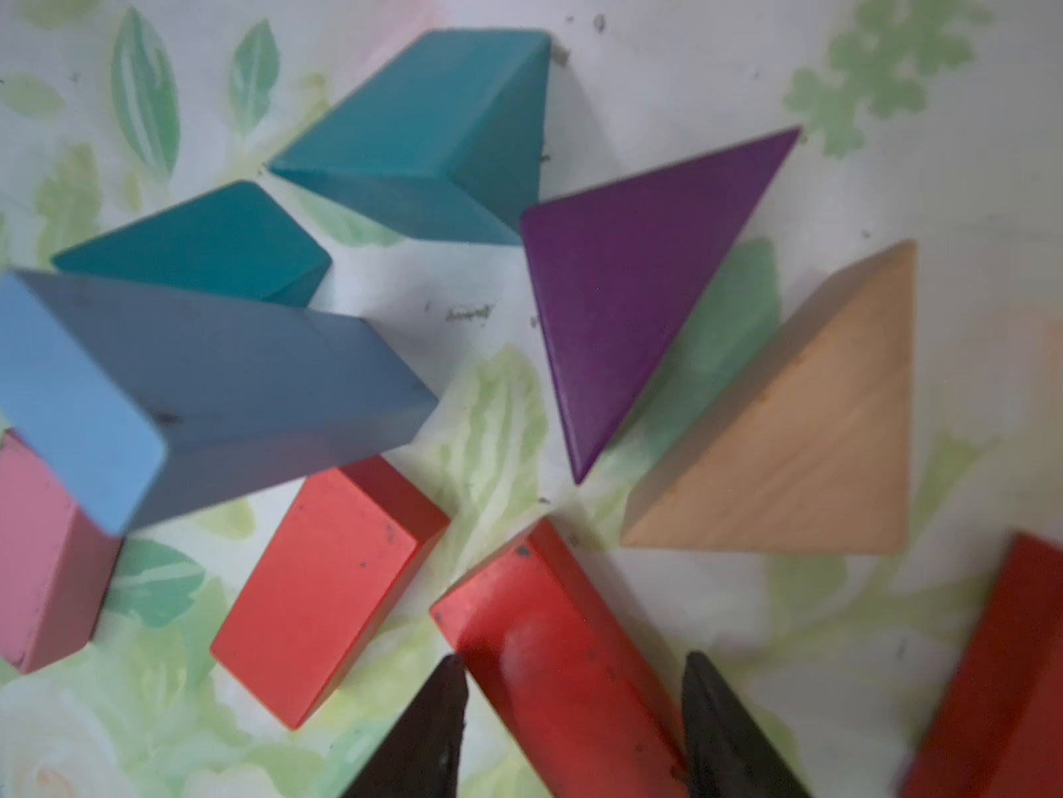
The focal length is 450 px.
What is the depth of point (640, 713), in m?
0.090
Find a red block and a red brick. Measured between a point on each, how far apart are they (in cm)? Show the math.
Red block: at (586, 707), depth ~ 9.2 cm
Red brick: at (360, 530), depth ~ 10.0 cm
Difference across the image ~ 6.0 cm
Depth difference = 10.0 - 9.2 = 0.8 cm
Total distance = sqrt(difference across the image**2 + depth difference**2) = sqrt(6.0**2 + 0.8**2) = 6.1 cm
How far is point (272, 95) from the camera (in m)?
0.109
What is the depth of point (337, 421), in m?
0.081
